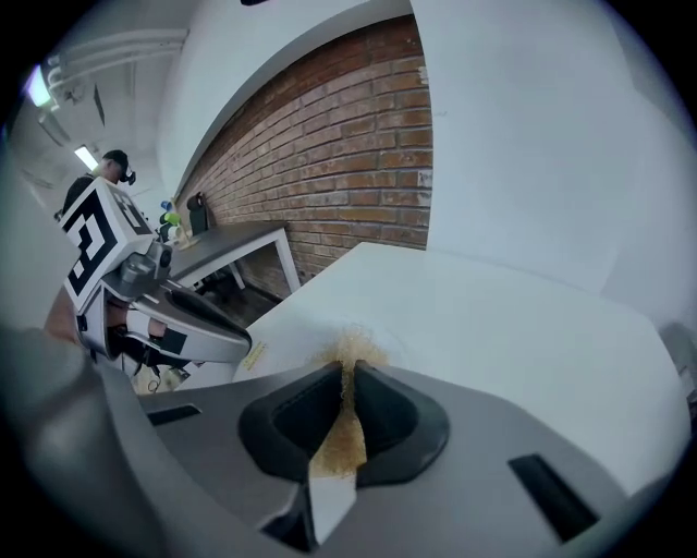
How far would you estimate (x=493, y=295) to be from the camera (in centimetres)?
18.9

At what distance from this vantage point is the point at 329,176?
54.3 centimetres

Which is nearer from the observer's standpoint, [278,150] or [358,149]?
[358,149]

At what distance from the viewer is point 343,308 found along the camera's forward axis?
0.20 m

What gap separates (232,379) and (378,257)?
286mm

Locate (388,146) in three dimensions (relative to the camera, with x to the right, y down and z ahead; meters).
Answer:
(0.110, -0.396, 0.396)

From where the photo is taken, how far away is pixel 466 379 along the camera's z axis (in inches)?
4.47

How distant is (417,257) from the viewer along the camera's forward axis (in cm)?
29.8

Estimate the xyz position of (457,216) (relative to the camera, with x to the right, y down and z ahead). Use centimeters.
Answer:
(19.4, -11.9, 25.6)

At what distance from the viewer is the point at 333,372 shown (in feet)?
0.31

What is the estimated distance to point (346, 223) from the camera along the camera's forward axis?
61.7 centimetres

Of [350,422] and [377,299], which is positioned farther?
[377,299]

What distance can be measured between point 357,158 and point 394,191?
0.542ft

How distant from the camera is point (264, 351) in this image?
15.7 cm

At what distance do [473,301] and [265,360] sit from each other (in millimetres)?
259

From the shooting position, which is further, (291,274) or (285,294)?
(285,294)

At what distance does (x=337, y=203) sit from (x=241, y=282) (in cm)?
156.3
